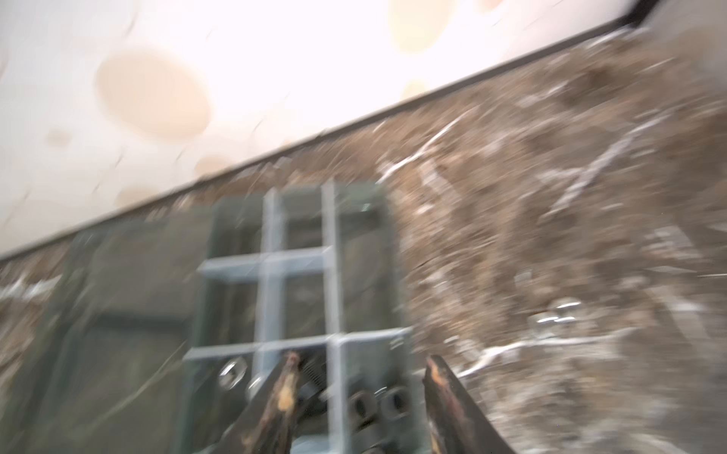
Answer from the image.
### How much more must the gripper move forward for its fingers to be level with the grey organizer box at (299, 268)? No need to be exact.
Still 17cm.

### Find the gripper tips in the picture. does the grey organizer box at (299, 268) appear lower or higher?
The grey organizer box at (299, 268) is higher in the picture.

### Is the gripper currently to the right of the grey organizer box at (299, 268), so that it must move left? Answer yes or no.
Yes

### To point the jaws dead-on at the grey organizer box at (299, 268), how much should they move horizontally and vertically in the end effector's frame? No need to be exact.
Shift 7cm to the left and 8cm down.

